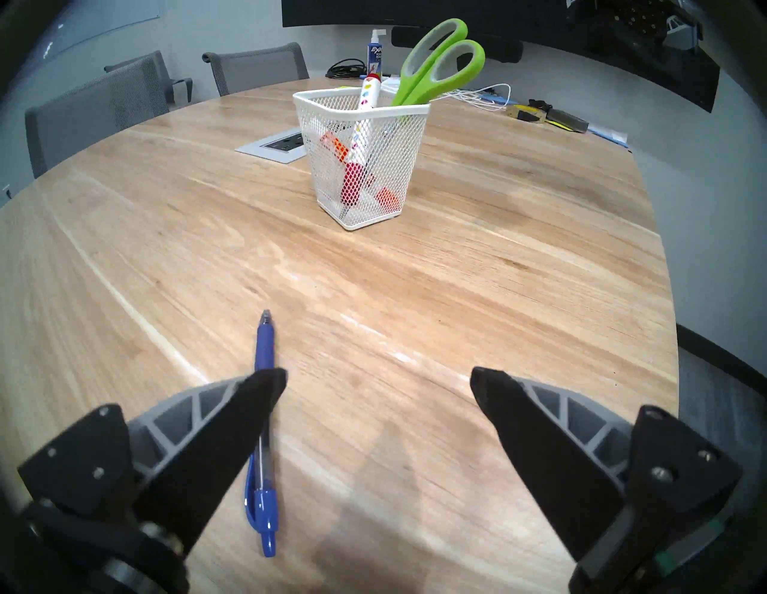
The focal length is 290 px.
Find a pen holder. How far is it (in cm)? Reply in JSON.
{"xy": [360, 180], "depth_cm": 24.6}
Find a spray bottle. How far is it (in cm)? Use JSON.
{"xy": [374, 48], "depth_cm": 92.5}
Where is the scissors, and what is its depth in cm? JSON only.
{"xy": [424, 83], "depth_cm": 22.5}
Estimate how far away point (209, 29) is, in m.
1.374
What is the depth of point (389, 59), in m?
1.111
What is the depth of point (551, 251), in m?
0.283
